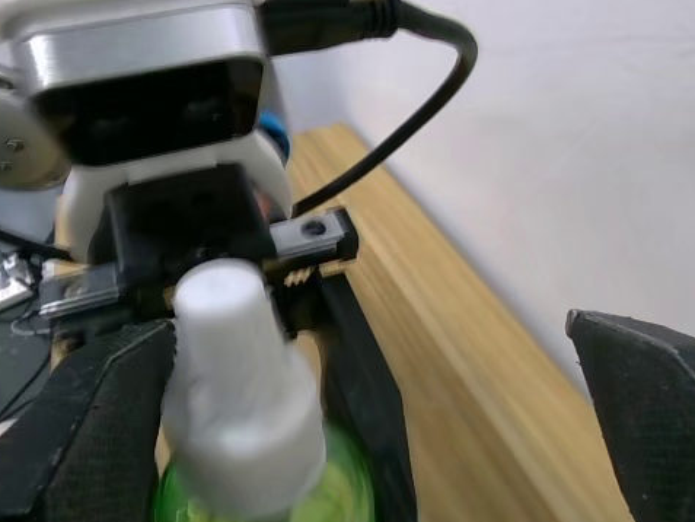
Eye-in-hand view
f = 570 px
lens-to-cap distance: 87 millimetres
